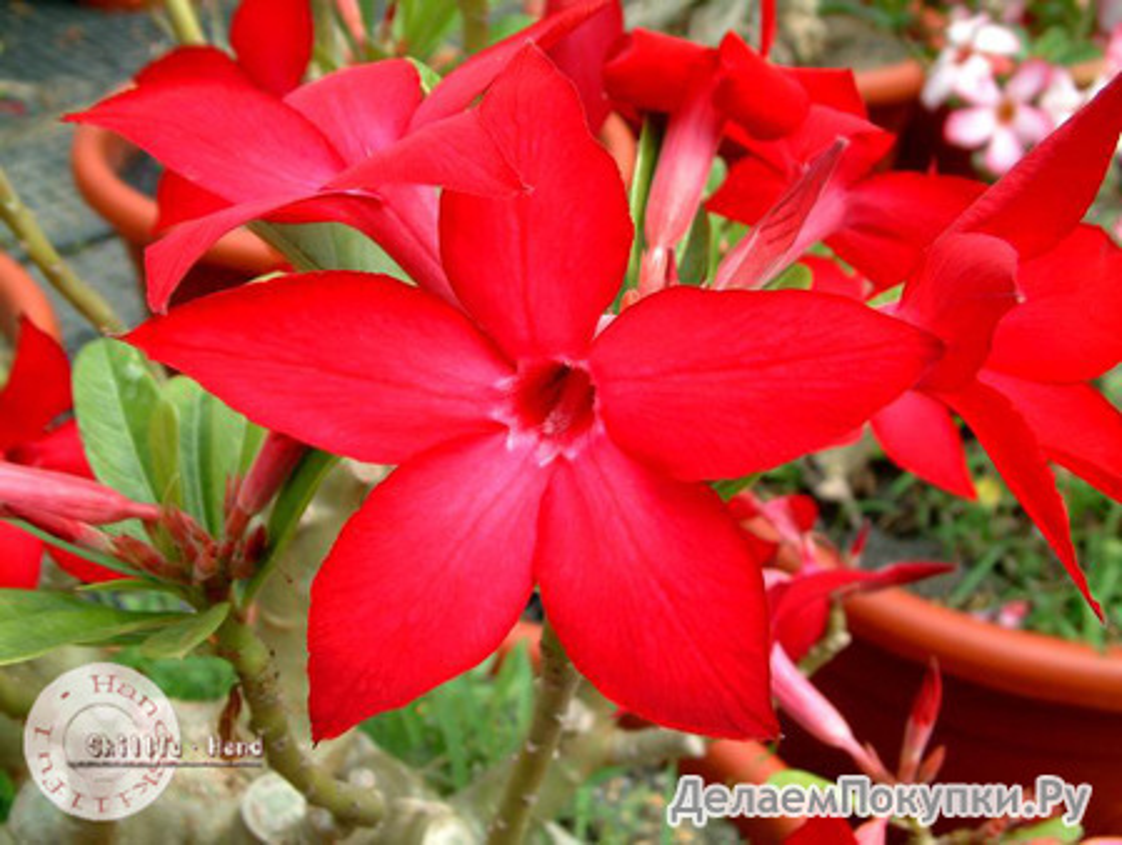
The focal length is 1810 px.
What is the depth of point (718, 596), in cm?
15.8
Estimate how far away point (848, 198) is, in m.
0.197
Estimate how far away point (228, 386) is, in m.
0.157
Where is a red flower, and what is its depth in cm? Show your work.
Position in the image: (543, 438)
Endpoints: (131, 341), (858, 423)
Size in pixels = sqrt((858 - 131)**2 + (423 - 341)**2) = 732 px
Physical size ~ 6.4 cm
Distance from the camera = focal length * physical size / size in pixels = 1810 * 6.4 / 732 = 15.8 cm
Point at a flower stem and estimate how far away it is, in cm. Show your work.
Position in the image: (283, 736)
Endpoints: (221, 628), (363, 826)
Size in pixels = sqrt((363 - 221)**2 + (826 - 628)**2) = 244 px
Physical size ~ 2.8 cm
Distance from the camera = focal length * physical size / size in pixels = 1810 * 2.8 / 244 = 20.8 cm
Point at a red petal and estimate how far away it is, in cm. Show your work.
Position in the image: (338, 363)
Endpoints: (138, 328), (498, 388)
Size in pixels = sqrt((498 - 138)**2 + (388 - 328)**2) = 365 px
Physical size ~ 3.2 cm
Distance from the camera = focal length * physical size / size in pixels = 1810 * 3.2 / 365 = 15.9 cm
